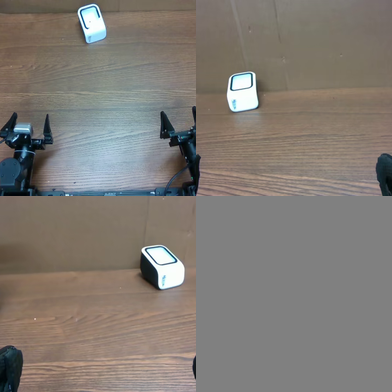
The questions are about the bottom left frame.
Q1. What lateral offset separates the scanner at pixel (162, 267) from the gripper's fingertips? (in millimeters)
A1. right by 151 millimetres

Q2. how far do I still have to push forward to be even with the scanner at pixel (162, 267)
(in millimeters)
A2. about 390 millimetres

